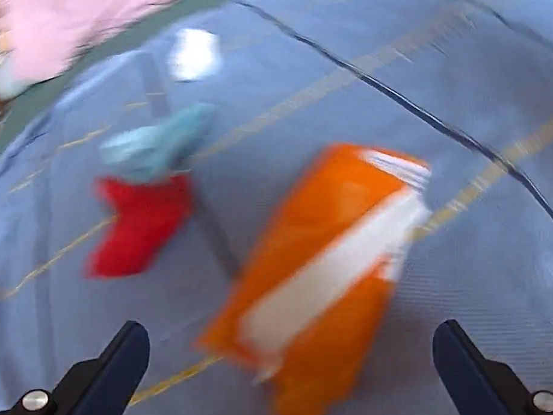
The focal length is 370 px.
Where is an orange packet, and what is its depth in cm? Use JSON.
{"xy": [317, 270], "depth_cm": 15.7}
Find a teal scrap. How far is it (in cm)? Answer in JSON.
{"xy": [157, 141], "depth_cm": 26.1}
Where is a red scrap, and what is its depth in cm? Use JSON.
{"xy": [136, 231], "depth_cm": 23.1}
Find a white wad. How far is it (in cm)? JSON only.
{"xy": [194, 55], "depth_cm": 34.4}
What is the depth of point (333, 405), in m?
0.155
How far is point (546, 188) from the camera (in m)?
0.177
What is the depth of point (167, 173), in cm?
26.3
